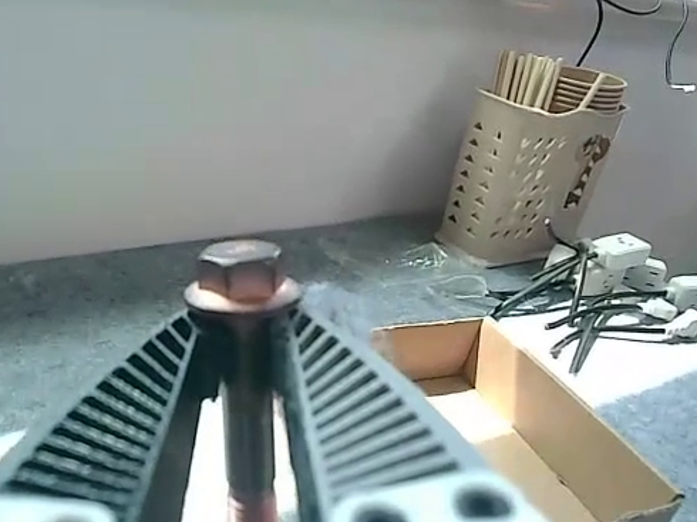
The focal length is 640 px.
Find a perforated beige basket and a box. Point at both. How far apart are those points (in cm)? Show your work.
Perforated beige basket: at (529, 168), depth: about 59.6 cm
Box: at (605, 498), depth: about 34.9 cm
Offset across the image: about 20.7 cm
Depth offset = 59.6 - 34.9 = 24.7 cm
Distance = sqrt(offset across the image^2 + depth offset^2) = sqrt(20.7^2 + 24.7^2) = 32.2 cm
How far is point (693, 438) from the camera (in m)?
0.433
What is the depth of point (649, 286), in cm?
62.8
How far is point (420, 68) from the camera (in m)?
0.616
